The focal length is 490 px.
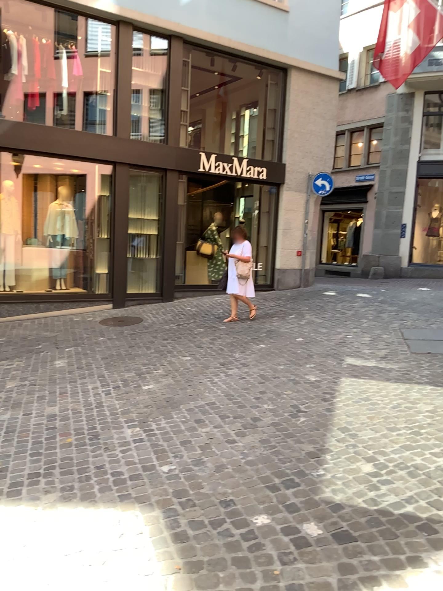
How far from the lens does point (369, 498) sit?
2643 mm

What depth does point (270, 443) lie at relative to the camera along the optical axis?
339cm

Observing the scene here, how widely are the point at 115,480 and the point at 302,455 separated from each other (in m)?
1.19

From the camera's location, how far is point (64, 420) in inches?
157

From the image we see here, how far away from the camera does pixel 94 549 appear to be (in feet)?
7.64

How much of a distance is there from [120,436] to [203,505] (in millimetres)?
1162

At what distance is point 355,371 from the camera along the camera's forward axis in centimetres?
494

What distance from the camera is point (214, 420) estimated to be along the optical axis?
388 centimetres

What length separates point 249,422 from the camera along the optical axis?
12.4 ft

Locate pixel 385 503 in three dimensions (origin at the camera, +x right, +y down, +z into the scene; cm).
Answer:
(86, 111, 259)

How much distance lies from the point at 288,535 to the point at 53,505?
51.6 inches

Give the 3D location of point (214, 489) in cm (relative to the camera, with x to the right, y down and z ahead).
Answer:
(-5, 113, 282)

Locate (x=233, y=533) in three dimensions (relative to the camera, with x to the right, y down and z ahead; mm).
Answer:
(52, 1178, 2412)

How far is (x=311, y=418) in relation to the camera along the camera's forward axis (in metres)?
3.81

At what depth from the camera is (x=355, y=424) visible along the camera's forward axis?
3613 millimetres
